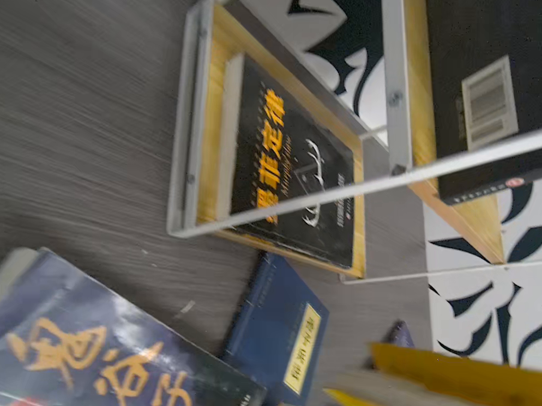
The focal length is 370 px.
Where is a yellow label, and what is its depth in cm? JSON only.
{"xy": [311, 319], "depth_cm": 43.6}
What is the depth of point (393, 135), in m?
0.18
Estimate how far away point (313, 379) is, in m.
0.45
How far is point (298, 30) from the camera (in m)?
0.50
